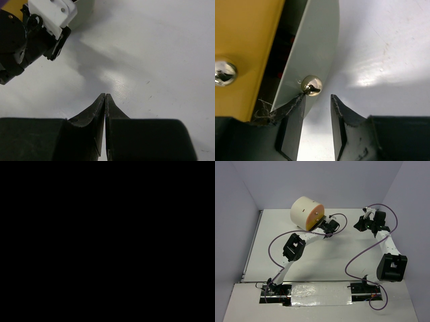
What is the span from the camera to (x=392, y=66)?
0.155 m

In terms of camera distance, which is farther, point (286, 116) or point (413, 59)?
point (413, 59)

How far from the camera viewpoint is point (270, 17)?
109mm

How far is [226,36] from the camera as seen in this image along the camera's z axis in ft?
0.304

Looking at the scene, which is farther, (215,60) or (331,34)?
(331,34)

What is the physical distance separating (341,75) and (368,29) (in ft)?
0.229

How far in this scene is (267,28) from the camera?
0.366 ft

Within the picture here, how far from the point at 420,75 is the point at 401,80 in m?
0.018

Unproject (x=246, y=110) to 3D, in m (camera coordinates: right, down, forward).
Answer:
(-0.079, 0.030, 0.137)

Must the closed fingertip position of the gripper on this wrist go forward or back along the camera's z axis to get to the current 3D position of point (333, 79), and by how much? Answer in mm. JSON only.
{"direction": "forward", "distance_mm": 49}

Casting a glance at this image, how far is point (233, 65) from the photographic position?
0.324 ft

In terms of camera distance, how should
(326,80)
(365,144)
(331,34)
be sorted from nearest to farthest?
(365,144) → (331,34) → (326,80)

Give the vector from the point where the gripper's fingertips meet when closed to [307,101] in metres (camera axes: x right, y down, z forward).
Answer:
(-0.012, 0.006, 0.005)

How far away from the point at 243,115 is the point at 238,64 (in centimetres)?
5.9

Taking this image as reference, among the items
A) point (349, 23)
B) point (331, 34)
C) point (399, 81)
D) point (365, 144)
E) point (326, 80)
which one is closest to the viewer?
point (365, 144)

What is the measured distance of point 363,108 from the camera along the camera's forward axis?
17.5cm

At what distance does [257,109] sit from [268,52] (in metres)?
0.070

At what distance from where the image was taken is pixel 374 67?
0.166m

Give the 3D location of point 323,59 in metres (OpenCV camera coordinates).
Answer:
(0.001, -0.023, 0.134)

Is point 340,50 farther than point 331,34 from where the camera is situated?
Yes

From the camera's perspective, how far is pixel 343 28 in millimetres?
188

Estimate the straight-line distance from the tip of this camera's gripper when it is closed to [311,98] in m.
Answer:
0.013

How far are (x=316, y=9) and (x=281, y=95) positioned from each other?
78mm

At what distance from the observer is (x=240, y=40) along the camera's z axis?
3.95 inches

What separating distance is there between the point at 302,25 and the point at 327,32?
27 mm

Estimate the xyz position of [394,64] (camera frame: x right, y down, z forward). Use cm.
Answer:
(8.5, -2.1, 15.4)

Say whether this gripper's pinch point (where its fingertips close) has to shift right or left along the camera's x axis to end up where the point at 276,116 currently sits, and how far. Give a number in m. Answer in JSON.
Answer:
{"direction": "left", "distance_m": 0.023}
